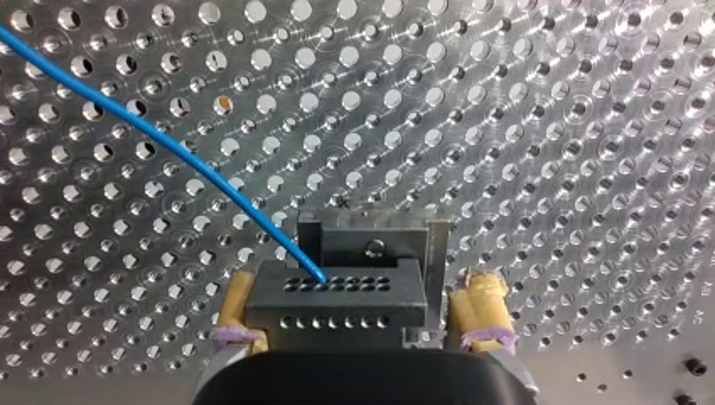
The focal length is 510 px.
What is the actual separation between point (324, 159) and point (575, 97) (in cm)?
13.1

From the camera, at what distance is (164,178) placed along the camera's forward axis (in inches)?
10.21

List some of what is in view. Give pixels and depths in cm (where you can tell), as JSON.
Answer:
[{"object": "black connector", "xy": [338, 304]}, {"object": "holder", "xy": [371, 242]}, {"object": "perforated table", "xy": [547, 127], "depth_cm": 26.2}]

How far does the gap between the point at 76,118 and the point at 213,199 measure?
0.241 feet

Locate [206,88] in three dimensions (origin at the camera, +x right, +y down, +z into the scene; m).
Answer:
(-0.073, -0.061, 0.244)

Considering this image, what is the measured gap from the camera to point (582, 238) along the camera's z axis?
29.0 cm

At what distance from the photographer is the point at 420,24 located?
0.237 meters

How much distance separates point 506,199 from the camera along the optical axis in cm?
27.7

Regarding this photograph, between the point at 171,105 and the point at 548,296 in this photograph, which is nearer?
the point at 171,105

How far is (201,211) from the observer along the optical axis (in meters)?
0.268

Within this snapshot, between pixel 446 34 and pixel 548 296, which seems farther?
pixel 548 296

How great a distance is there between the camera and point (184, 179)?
26.1 centimetres

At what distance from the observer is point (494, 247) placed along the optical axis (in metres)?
0.289

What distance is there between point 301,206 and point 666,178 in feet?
0.655

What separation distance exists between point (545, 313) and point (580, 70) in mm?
143

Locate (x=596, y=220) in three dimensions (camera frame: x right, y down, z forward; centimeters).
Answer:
(13.2, 0.2, 28.5)

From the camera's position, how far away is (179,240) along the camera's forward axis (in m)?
0.271
